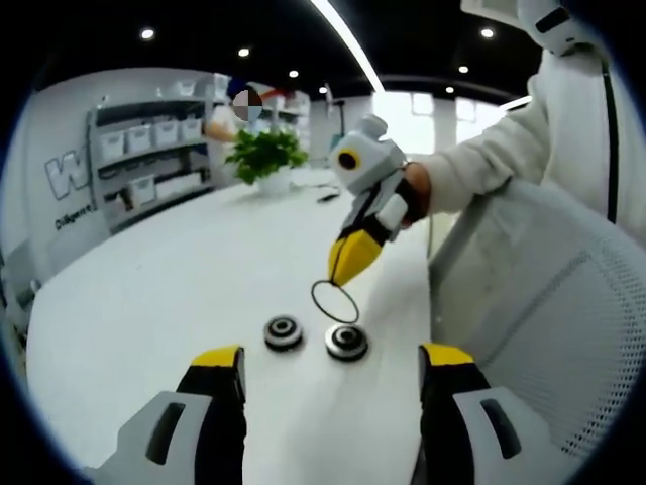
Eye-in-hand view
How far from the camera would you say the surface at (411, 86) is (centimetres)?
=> 375.2 cm.
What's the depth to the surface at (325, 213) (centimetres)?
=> 62.1 cm.
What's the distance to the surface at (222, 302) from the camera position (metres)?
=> 0.277 m.
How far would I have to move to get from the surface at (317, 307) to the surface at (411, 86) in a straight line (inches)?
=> 221.5 in.
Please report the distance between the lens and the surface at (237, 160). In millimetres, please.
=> 767 mm.
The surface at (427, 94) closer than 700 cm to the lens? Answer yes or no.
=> Yes.
